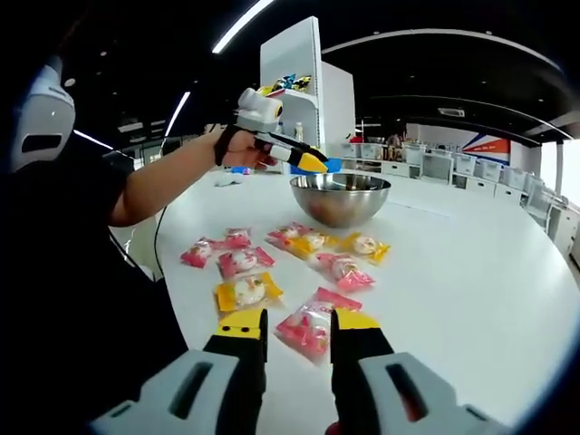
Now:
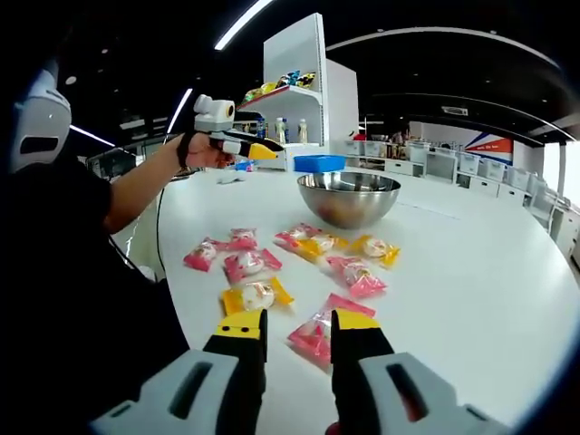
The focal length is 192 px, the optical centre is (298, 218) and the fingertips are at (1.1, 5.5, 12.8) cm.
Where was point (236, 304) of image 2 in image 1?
[228, 298]
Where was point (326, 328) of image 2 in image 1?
[313, 319]
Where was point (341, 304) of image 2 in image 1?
[329, 298]
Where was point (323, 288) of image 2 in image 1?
[311, 282]
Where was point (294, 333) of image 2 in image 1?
[282, 324]
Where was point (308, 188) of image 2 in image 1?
[301, 189]
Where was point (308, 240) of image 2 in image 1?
[300, 238]
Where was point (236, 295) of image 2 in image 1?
[228, 289]
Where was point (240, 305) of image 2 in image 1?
[233, 298]
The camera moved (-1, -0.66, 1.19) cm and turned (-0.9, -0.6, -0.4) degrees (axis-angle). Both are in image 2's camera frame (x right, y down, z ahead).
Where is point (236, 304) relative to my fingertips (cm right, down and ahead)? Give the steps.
Match in image 1: (228, 298)
Lens distortion: too large to triangulate
Estimated depth ≈ 17.2 cm
Right of the camera ≈ -6.3 cm
Down from the camera ≈ 8.8 cm
From the fingertips = (right, down, depth) - fingertips = (-6.3, 8.8, 17.2) - (1.1, 5.5, 12.8) = (-7.4, 3.3, 4.4) cm
Would the fingertips close on that exact spot? no
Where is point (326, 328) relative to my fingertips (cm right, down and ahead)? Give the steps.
Match in image 1: (313, 319)
Lens distortion: too large to triangulate
Estimated depth ≈ 14.1 cm
Right of the camera ≈ 2.4 cm
Down from the camera ≈ 9.3 cm
From the fingertips = (right, down, depth) - fingertips = (2.4, 9.3, 14.1) - (1.1, 5.5, 12.8) = (1.3, 3.8, 1.3) cm
Would the fingertips close on that exact spot? no
